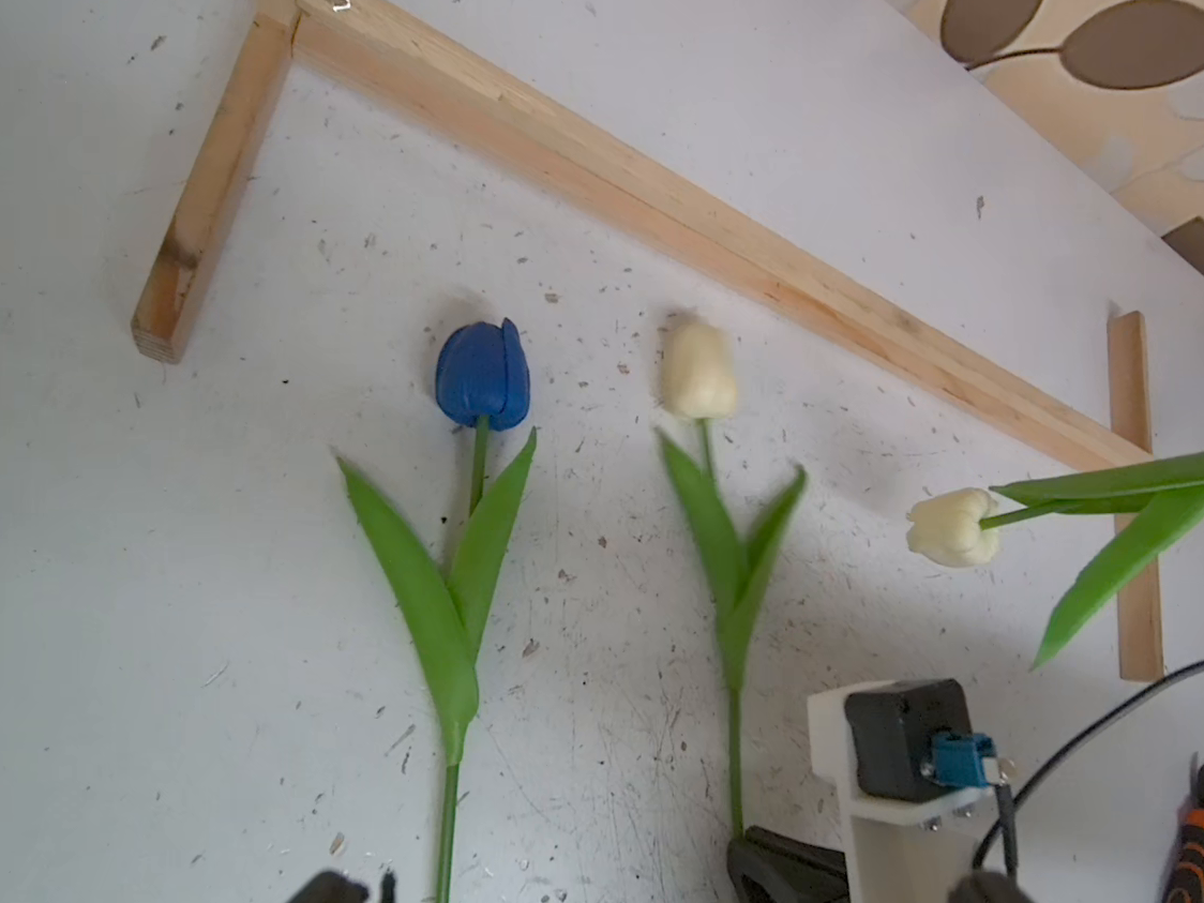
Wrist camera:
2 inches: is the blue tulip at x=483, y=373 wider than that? No
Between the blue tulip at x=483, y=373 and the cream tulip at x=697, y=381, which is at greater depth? The cream tulip
